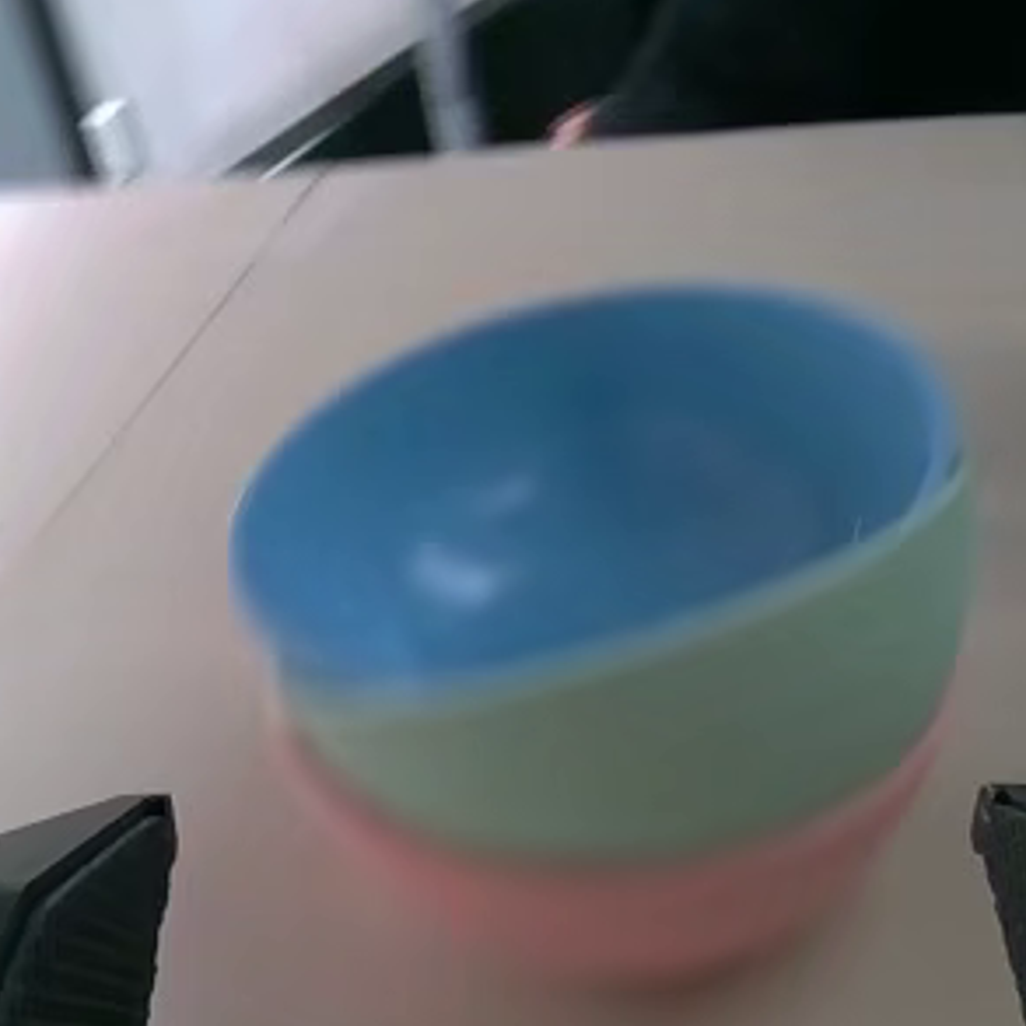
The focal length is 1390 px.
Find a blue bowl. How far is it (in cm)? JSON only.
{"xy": [572, 474], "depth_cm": 31.6}
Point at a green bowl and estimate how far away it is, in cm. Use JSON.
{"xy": [719, 730], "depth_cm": 21.3}
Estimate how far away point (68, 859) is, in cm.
8.3
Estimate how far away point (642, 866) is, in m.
0.23
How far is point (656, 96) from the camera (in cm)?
76.9
